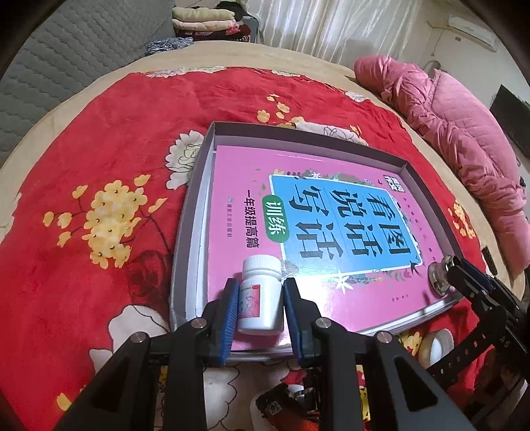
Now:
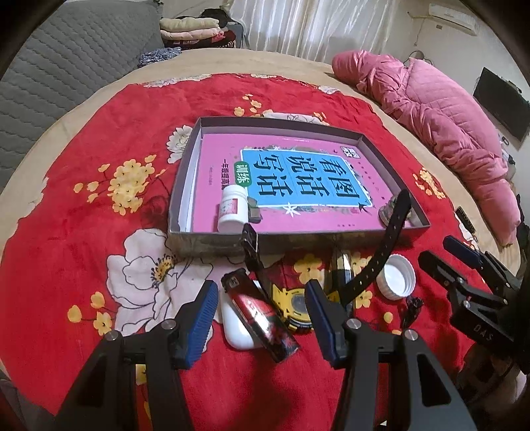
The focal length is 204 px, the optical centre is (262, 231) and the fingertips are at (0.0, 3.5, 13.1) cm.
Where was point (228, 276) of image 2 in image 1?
[267, 399]
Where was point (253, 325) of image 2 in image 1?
out of view
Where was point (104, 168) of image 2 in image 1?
[80, 192]
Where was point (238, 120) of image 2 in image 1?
[264, 131]
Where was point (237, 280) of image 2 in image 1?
[279, 405]
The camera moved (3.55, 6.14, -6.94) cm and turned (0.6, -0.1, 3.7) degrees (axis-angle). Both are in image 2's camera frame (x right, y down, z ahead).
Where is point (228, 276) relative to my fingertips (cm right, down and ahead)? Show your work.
In image 1: (267, 399)
Lens distortion: too large to triangulate
Depth ≈ 15.3 cm
Right of the camera = (x - centre x) × depth / focal length = (228 - 262) × 15.3 / 204 = -2.6 cm
Down from the camera = (y - centre y) × depth / focal length = (276 - 231) × 15.3 / 204 = 3.4 cm
From the fingertips = (right, down, depth) - fingertips = (-2.6, 3.4, 15.3) - (0.0, 3.5, 13.1) = (-2.6, -0.1, 2.2) cm
Between the fingers? no
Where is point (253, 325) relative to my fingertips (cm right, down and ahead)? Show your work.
In image 1: out of view, so can't triangulate
Depth ≈ 13.5 cm
Right of the camera ≈ -0.7 cm
Down from the camera ≈ 6.7 cm
From the fingertips = (right, down, depth) - fingertips = (-0.7, 6.7, 13.5) - (0.0, 3.5, 13.1) = (-0.7, 3.2, 0.4) cm
Between the fingers? no
